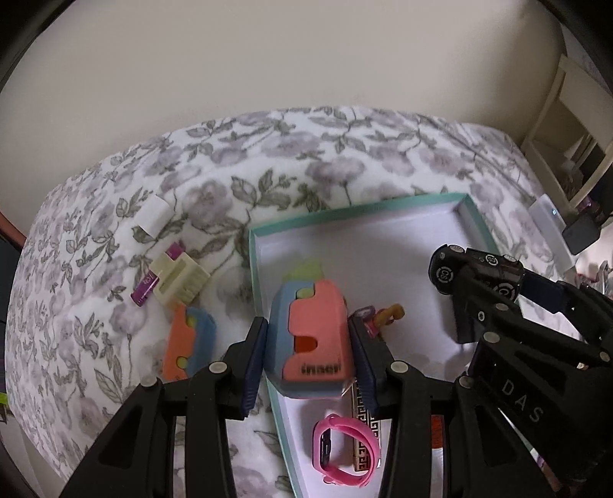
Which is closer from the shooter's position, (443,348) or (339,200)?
(443,348)

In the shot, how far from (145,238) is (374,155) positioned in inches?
12.04

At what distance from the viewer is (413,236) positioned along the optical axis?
0.215 metres

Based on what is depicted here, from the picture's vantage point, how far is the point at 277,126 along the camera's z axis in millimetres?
305

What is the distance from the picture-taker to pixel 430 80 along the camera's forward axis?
0.269m

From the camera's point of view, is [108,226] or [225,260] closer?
[225,260]

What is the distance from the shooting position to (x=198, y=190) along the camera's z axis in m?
0.263

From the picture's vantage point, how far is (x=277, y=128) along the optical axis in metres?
0.303

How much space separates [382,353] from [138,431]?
9.1 cm

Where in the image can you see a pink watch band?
[345,451]

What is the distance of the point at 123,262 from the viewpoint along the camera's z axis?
23.0cm

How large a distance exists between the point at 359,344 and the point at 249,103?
0.398 m

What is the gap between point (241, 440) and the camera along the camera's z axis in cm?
15.2

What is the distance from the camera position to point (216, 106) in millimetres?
320

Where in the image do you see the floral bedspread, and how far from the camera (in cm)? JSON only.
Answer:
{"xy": [306, 153], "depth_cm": 27.4}

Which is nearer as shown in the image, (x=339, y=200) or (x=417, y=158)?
(x=339, y=200)

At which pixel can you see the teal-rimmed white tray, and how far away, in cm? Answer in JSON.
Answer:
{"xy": [356, 208], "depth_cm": 20.4}

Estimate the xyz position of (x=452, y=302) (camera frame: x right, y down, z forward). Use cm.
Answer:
(13.6, 3.7, 18.5)

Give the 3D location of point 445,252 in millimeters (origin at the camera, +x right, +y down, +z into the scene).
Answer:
(88, -7, 130)

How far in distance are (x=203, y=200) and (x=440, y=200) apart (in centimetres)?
26.7

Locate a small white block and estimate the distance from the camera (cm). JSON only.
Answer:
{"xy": [154, 216], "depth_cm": 22.5}

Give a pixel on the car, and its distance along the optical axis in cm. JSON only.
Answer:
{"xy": [478, 274], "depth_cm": 11.2}
